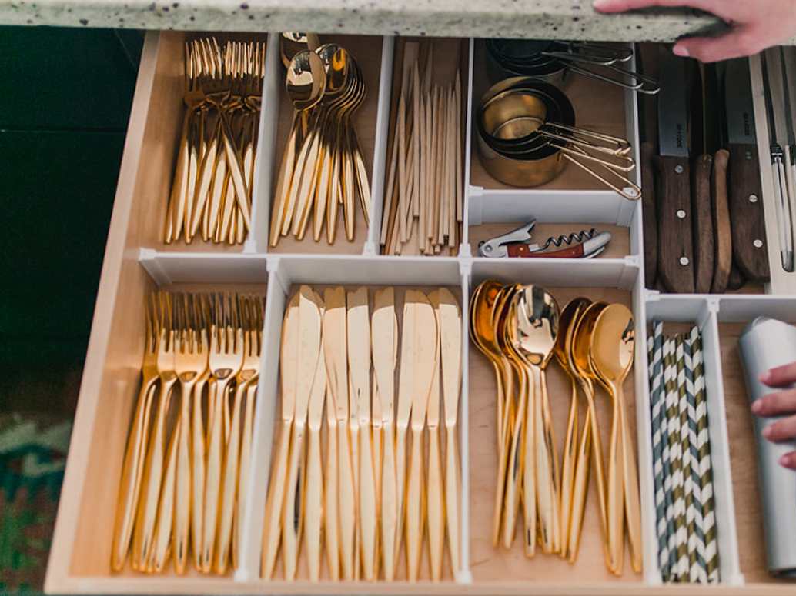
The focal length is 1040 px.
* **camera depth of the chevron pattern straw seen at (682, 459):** 30 in
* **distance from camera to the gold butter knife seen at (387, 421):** 30 in
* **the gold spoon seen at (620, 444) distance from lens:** 30 in
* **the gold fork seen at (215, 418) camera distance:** 30 in
